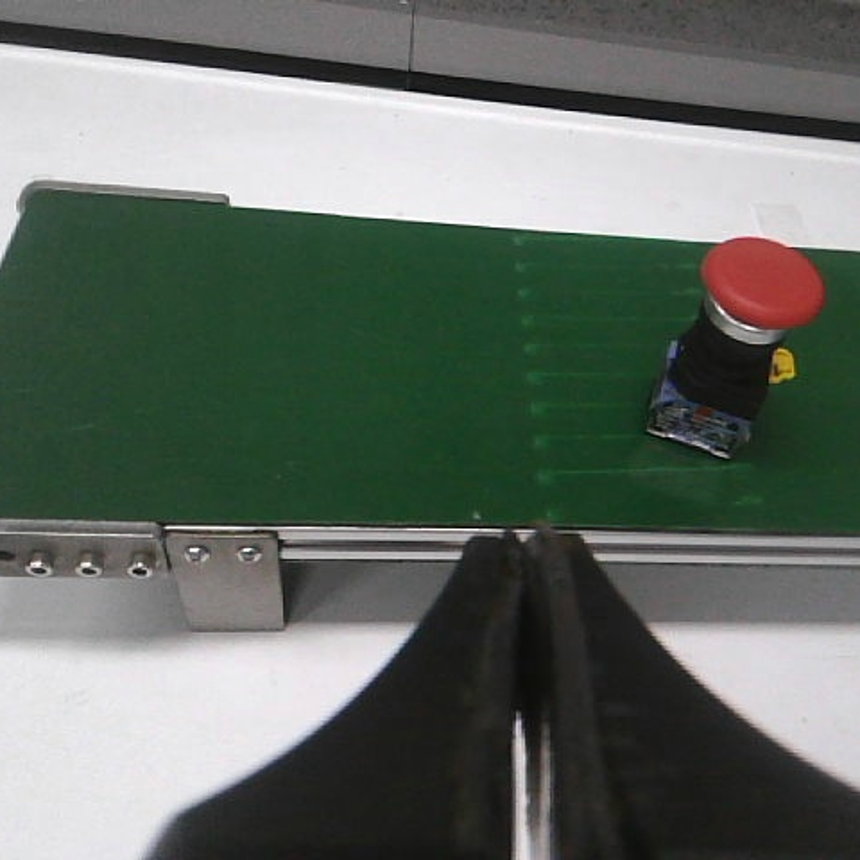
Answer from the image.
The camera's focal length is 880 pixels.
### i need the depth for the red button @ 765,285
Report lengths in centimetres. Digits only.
28.3

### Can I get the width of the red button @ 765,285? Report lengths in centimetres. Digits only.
3.9

